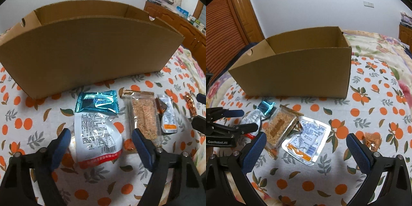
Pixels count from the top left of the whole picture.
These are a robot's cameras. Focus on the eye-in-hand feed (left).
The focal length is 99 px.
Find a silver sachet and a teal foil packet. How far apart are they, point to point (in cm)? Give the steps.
Silver sachet: at (169, 117), depth ≈ 15.5 cm
Teal foil packet: at (97, 102), depth ≈ 15.0 cm
Offset in the image plane ≈ 13.8 cm
Depth offset = 15.5 - 15.0 = 0.5 cm
Total distance = sqrt(offset in the image plane^2 + depth offset^2) = sqrt(13.8^2 + 0.5^2) = 13.8 cm
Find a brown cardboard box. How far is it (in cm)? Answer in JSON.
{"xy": [86, 56], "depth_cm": 11.0}
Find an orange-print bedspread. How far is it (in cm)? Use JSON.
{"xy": [22, 122], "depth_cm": 13.2}
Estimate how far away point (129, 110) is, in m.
0.15
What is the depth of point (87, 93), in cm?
15.7
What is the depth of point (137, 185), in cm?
11.2
